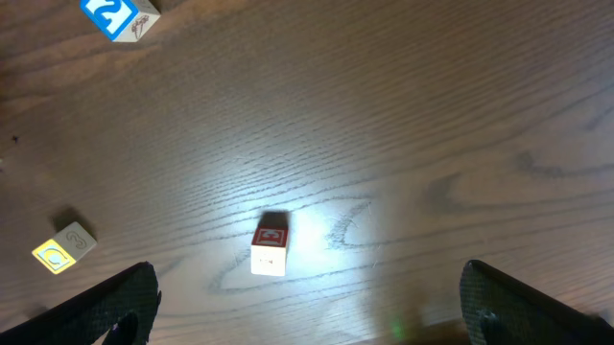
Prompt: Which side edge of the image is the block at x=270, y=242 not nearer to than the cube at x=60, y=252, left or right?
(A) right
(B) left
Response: (B) left

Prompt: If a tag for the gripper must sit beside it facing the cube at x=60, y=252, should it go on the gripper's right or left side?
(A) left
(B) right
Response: (A) left

